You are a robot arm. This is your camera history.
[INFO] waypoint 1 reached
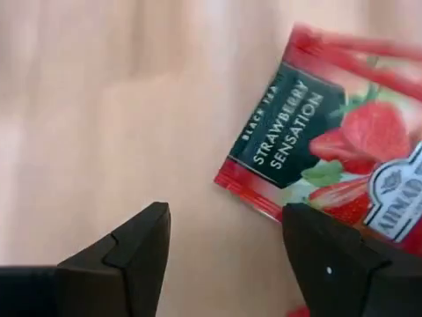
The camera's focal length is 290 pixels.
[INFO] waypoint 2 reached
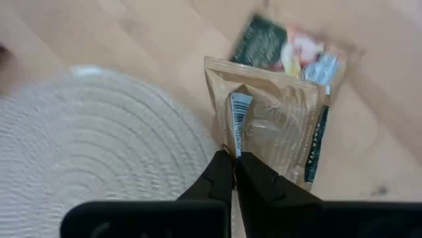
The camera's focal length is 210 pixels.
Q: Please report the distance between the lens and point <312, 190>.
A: Depth: 13.3 cm.
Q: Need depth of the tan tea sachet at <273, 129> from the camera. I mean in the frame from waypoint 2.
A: That's 11.4 cm.
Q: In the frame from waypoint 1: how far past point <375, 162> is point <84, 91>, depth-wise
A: Point <84, 91> sits 4.7 cm further back.
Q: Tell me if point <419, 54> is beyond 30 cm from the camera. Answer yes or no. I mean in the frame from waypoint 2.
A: no
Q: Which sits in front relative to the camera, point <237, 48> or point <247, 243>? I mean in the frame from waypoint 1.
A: Going with point <247, 243>.
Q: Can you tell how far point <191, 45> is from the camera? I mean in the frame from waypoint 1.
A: About 14.7 cm from the camera.
